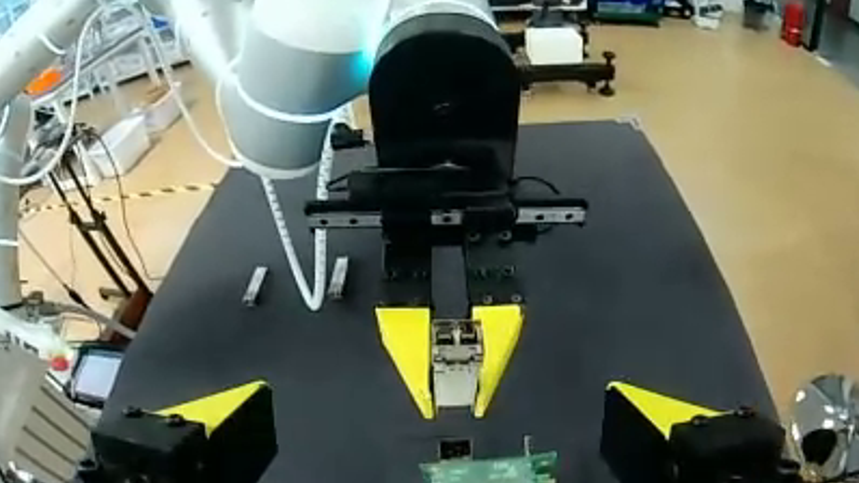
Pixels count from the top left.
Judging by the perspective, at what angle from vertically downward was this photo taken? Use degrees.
47 degrees

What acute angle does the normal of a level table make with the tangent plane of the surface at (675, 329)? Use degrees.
90 degrees

